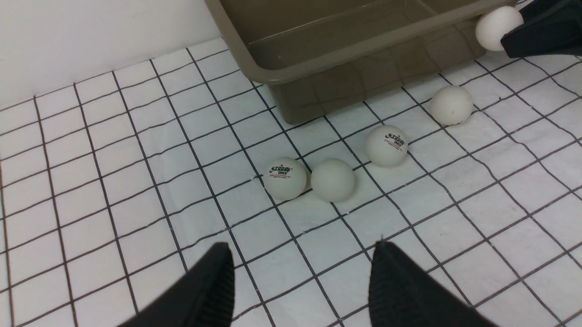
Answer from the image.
Measured from the camera, the table tennis ball at (387, 142) is 370 mm away.
Width-wise, the table tennis ball at (387, 142) comes in at 37 mm.
